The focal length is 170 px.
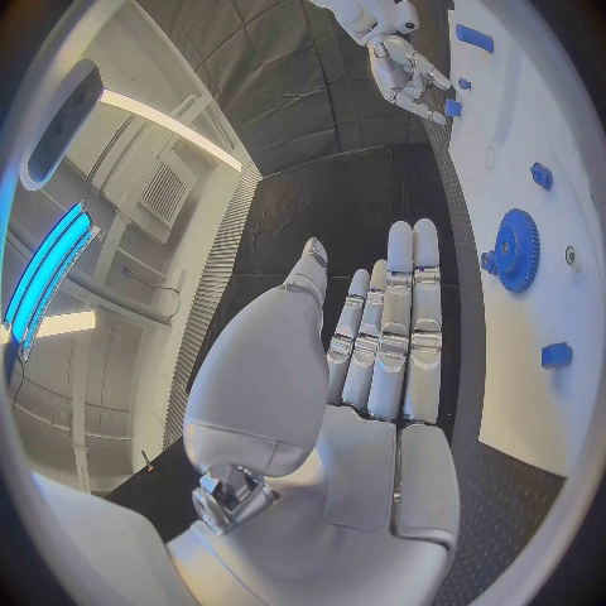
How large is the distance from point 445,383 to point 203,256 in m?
1.838

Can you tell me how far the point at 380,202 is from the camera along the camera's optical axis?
2.459ft

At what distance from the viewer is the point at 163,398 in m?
1.189

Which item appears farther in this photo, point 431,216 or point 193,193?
point 193,193

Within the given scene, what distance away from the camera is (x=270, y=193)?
1.204 metres

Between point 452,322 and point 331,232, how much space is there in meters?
0.640

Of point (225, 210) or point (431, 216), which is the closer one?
point (431, 216)

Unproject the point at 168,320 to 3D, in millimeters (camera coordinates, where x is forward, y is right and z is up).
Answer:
(1445, -1431, -115)

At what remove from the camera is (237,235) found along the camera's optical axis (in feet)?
4.095

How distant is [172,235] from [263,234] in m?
1.478

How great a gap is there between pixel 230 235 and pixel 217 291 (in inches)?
16.01

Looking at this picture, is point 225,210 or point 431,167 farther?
point 225,210

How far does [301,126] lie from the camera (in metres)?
0.891

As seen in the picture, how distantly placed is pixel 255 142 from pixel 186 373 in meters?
1.515

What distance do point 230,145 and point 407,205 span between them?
8.846 feet

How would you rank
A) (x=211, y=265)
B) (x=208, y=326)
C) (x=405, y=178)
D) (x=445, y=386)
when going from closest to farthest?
(x=445, y=386) < (x=405, y=178) < (x=208, y=326) < (x=211, y=265)

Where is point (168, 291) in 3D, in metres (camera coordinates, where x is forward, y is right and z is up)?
(1.555, -1.540, 0.137)

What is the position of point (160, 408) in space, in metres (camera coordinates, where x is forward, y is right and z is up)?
(1.155, -1.361, -0.769)

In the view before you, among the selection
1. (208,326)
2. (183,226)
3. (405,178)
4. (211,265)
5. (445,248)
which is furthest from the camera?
(183,226)

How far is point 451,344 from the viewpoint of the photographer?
0.489m

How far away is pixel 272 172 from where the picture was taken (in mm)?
1279

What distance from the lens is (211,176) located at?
74.53 inches

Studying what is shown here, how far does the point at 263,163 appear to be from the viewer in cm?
121.1
